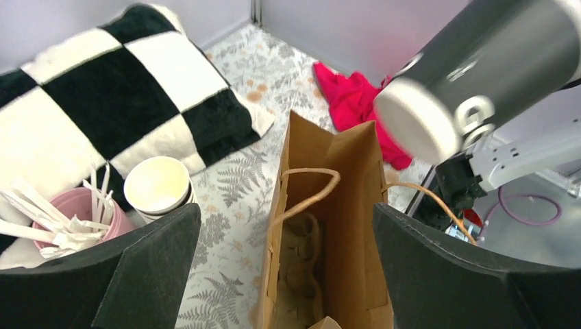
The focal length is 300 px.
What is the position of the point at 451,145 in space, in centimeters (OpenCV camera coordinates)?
(9.4, -1.3, 17.1)

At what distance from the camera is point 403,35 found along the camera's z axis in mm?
763

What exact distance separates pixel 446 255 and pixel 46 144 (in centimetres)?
54.3

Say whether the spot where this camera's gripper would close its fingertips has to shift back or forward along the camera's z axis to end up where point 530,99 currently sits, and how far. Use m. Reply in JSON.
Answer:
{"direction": "forward", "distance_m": 0.020}

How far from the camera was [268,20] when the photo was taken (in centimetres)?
100.4

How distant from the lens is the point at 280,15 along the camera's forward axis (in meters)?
0.958

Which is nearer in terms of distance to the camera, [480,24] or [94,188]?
[480,24]

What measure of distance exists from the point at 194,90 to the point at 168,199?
25.6 centimetres

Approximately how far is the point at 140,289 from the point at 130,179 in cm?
37.6

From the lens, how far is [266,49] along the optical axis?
2.949ft

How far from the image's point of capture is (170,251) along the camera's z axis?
0.110 metres

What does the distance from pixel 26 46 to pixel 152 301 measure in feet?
2.245

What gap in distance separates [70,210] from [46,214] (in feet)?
0.106

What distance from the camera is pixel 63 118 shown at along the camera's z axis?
45.1 centimetres

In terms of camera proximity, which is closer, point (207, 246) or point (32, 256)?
point (32, 256)

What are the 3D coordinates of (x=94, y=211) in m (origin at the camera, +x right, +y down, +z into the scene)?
(-0.289, 0.064, 0.428)

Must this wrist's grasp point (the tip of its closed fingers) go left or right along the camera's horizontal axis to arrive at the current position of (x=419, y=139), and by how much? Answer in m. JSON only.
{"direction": "right", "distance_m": 0.082}

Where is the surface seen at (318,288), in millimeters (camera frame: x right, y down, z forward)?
(44, 197, 480)

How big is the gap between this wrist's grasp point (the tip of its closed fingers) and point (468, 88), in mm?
117

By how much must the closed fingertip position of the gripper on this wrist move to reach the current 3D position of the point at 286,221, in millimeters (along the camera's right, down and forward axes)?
(-8, 84, 418)

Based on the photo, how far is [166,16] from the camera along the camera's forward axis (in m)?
0.652

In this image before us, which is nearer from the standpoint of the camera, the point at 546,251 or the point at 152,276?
the point at 152,276

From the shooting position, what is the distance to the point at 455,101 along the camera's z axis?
0.161m

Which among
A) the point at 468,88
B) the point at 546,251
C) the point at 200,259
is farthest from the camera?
the point at 546,251

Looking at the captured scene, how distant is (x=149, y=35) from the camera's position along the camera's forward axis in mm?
566

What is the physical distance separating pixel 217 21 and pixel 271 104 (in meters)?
0.348

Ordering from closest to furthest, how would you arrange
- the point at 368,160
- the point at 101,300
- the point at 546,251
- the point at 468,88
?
the point at 101,300
the point at 468,88
the point at 368,160
the point at 546,251
